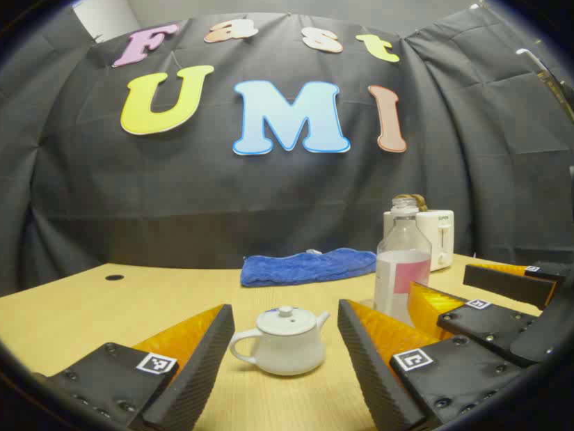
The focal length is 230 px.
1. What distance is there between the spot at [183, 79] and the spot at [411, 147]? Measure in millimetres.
About 920 millimeters, straight-line.
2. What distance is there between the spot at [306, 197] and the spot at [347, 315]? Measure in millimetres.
About 588 millimeters, straight-line.
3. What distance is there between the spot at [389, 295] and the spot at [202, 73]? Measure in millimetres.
About 894 millimeters, straight-line.
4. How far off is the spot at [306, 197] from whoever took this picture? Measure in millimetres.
That's 689 millimeters.
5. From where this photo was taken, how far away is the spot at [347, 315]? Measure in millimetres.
Estimated at 116 millimeters.
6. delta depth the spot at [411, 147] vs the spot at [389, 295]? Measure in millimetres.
Roughly 539 millimeters farther from the camera.
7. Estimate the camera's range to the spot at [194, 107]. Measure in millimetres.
Roughly 607 millimeters from the viewpoint.
